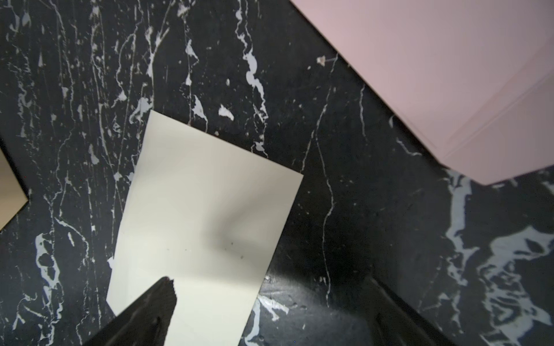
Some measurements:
Q1. Give the distance from the end effector fingertips to the pink envelope. [metres] Tell me briefly.
A1. 0.133 m from the fingertips.

Q2. Give the distance from the end effector fingertips to the paper at (210, 197). [metres] Tell me briefly.
A2. 0.060 m from the fingertips.

